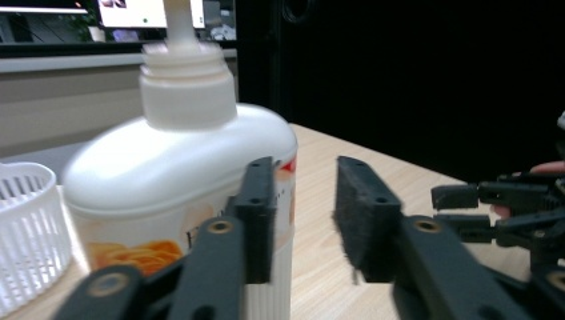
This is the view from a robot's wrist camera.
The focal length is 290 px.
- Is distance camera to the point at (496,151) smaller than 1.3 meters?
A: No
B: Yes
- B
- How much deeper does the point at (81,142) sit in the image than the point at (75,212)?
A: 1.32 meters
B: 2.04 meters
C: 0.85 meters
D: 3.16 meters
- A
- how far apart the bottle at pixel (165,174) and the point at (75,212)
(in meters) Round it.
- 0.04 meters
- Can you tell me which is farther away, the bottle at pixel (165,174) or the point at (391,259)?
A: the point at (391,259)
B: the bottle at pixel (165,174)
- B
